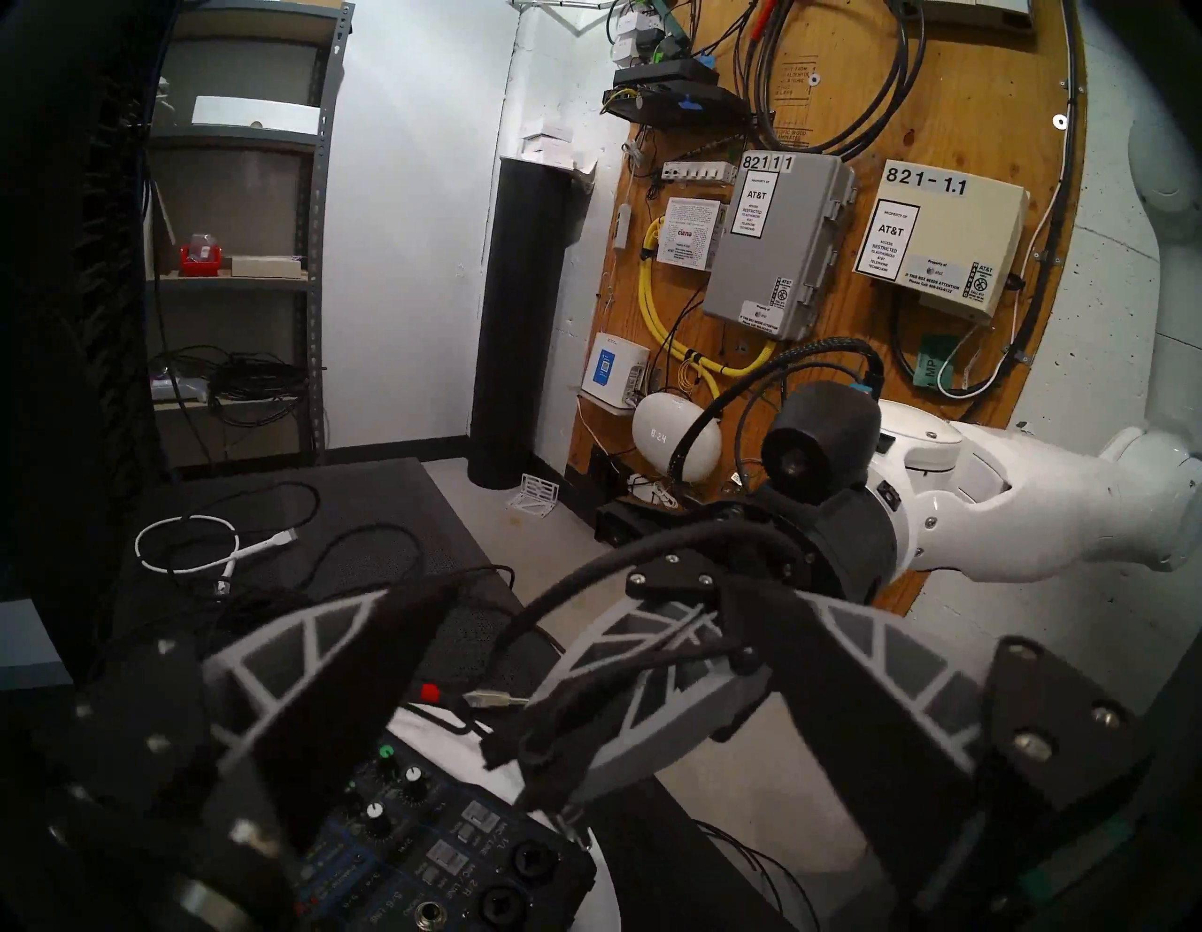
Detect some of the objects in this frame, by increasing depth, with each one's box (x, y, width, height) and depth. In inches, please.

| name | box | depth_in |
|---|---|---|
| black audio mixer | [294, 734, 302, 198] | 6.8 |
| black cable bundle | [742, 0, 184, 160] | 36.9 |
| red plastic container | [180, 246, 42, 31] | 38.9 |
| black cable bundle | [208, 353, 100, 75] | 48.8 |
| yellow cable | [678, 360, 24, 37] | 49.3 |
| yellow cable | [639, 217, 137, 180] | 51.5 |
| black cylindrical column | [468, 158, 104, 331] | 58.8 |

